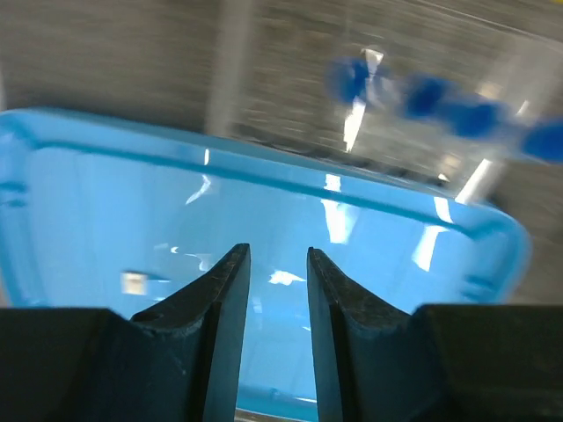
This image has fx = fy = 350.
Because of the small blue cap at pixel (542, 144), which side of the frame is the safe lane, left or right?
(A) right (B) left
B
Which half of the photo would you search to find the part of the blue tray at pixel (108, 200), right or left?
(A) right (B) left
B
